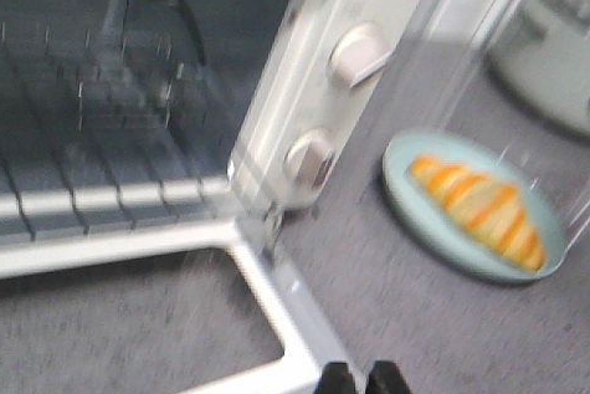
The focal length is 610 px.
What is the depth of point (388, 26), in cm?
36.3
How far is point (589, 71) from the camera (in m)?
0.776
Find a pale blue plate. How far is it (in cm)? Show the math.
Pixel: (419, 213)
Endpoints: (386, 150), (559, 265)
Span in the image = sqrt((559 - 386)^2 + (265 - 150)^2) = 208 px
True span ≈ 19.1 cm
Distance from the camera = focal length * true span / span in the image = 610 * 19.1 / 208 = 56.0 cm
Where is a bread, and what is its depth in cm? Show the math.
Pixel: (482, 204)
Endpoints: (415, 160), (542, 243)
Span in the image = sqrt((542 - 415)^2 + (243 - 160)^2) = 152 px
True span ≈ 14.2 cm
Distance from the camera = focal length * true span / span in the image = 610 * 14.2 / 152 = 57.0 cm
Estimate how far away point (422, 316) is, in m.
0.446
